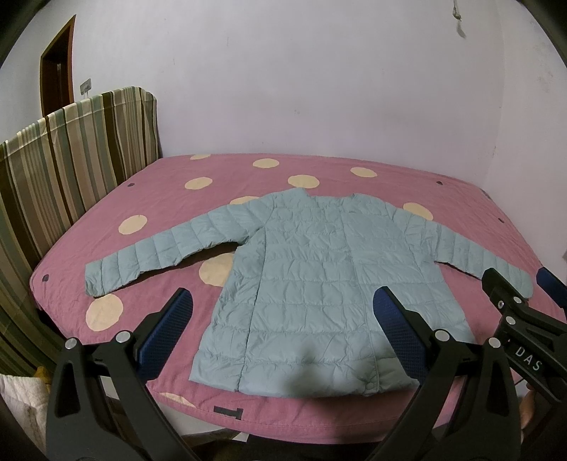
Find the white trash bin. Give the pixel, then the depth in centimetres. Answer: not in the image
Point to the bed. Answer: (169, 170)
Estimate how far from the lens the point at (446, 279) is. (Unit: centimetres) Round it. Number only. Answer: 39
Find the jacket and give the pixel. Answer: (319, 280)
